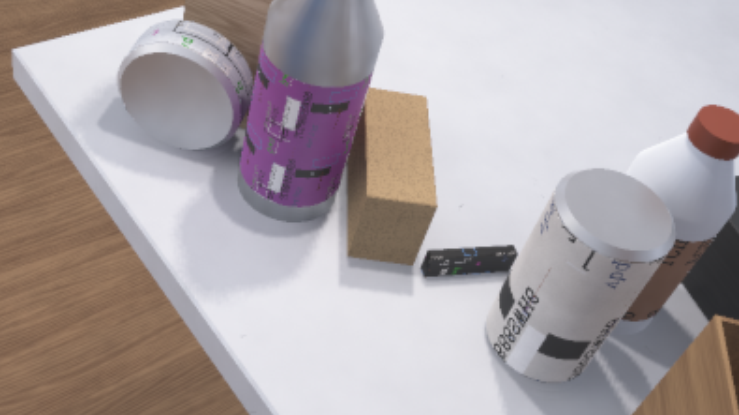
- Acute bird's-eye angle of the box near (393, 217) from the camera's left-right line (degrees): 89
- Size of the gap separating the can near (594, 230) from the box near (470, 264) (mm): 20
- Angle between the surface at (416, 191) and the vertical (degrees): 89
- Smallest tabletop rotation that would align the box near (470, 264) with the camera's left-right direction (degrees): 15
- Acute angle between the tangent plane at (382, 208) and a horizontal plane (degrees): 89
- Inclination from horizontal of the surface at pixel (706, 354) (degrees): 90
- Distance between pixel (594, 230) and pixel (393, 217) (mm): 131
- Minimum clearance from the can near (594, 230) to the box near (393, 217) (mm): 55
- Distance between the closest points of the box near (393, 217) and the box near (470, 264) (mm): 5
